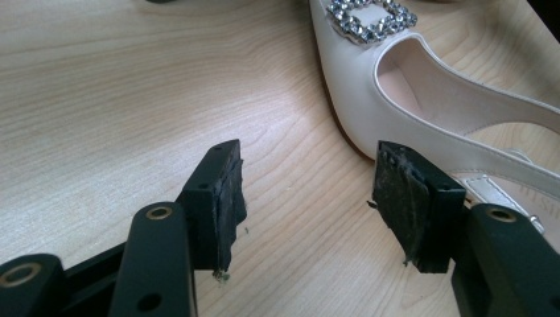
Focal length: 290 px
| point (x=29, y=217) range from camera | 0.11 m |
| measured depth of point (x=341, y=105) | 0.18 m |
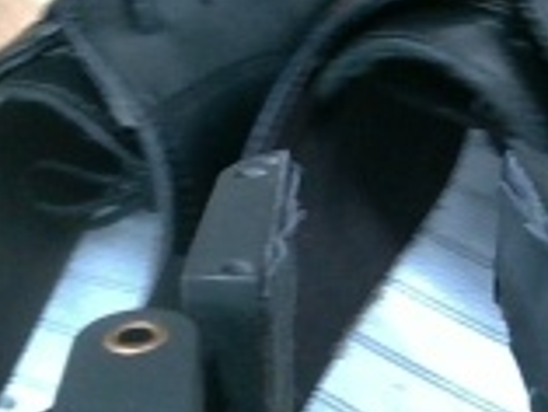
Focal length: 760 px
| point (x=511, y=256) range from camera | 0.10 m |
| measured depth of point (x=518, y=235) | 0.10 m |
